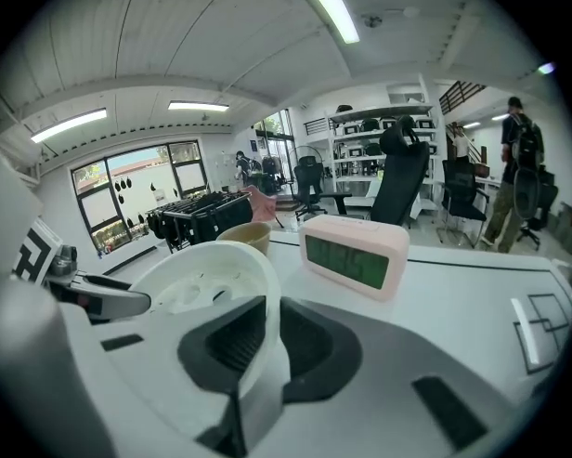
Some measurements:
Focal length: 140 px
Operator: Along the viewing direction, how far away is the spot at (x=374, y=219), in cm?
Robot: Approximately 84.8 cm
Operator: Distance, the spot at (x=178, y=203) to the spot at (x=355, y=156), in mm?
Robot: Approximately 2824 mm
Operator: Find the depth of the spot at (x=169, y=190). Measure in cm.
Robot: Approximately 295.3 cm
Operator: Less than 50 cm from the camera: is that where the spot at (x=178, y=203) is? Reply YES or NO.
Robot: NO
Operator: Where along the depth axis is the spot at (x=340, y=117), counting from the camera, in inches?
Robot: Approximately 84.2 in
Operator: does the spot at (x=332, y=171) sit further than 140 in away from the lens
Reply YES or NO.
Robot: NO
